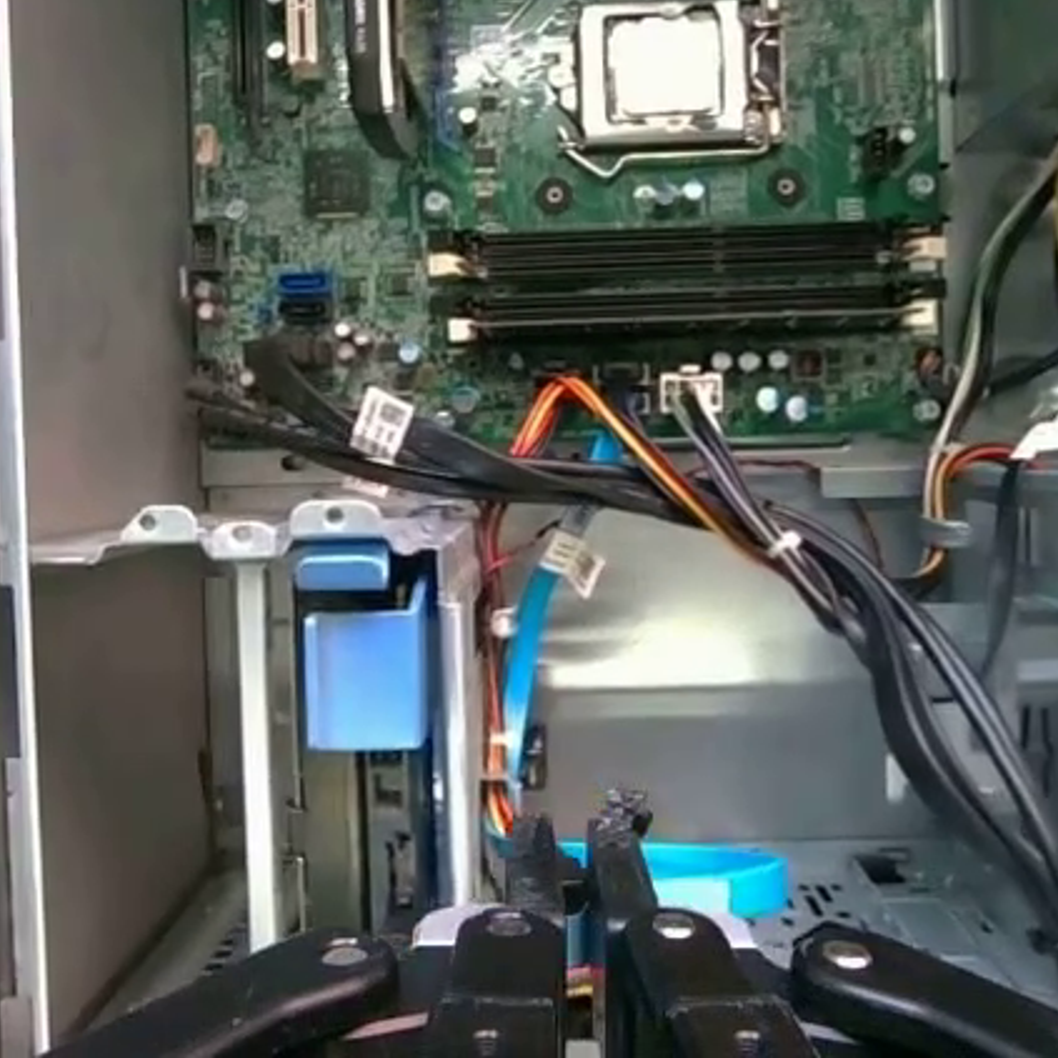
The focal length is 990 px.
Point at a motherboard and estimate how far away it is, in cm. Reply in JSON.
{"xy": [544, 118], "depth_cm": 32.3}
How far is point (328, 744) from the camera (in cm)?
18.8
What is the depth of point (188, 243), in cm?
31.8
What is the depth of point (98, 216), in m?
0.26
